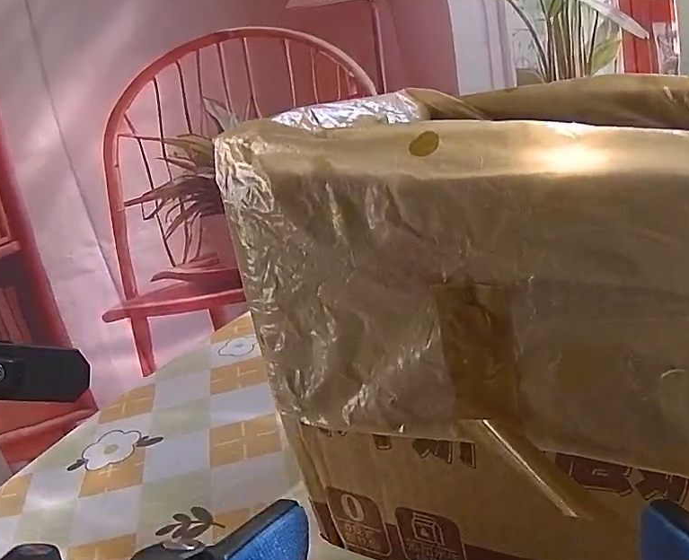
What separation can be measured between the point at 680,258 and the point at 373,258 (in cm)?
11.1

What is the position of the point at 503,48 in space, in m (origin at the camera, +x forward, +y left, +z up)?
(0.914, -0.218, 0.340)

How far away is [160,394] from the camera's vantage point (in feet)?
1.924

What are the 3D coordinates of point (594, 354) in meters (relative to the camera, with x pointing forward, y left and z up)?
(0.208, -0.081, -0.024)

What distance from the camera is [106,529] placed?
16.41 inches

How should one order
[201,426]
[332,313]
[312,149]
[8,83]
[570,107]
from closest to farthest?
[312,149] < [332,313] < [570,107] < [201,426] < [8,83]

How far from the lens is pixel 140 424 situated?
1.778 feet

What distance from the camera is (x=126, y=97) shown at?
85.4 centimetres

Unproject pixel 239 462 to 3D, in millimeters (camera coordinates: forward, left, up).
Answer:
(462, 78, -127)

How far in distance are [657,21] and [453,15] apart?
34.1 cm

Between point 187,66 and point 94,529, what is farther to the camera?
point 187,66

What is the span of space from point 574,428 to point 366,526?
14.4cm

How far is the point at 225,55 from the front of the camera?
0.859 metres

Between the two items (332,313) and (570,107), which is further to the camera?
(570,107)

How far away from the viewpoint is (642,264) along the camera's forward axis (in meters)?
0.187

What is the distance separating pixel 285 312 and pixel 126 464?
10.86 inches

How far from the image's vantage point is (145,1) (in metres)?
0.816

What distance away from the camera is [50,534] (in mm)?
424

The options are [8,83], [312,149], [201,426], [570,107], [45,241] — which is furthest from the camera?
[45,241]

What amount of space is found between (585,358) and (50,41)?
33.36 inches

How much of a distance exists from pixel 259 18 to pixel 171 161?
0.225m

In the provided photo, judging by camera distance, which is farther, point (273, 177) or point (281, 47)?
point (281, 47)

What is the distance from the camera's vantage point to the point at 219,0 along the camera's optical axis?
83.1cm
